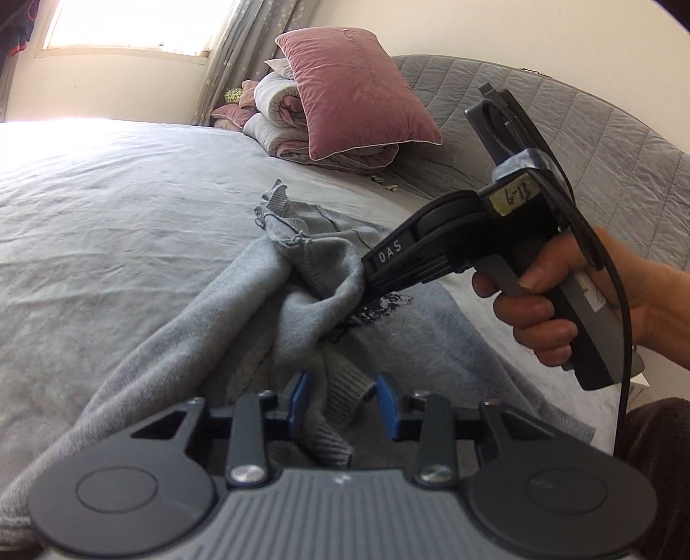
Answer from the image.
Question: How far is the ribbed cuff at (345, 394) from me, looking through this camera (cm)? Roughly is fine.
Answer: 16 centimeters

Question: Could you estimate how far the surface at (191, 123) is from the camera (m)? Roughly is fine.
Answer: 1.83 meters

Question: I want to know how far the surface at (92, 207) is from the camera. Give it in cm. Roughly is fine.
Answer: 28 centimeters

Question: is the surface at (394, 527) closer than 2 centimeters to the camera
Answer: No

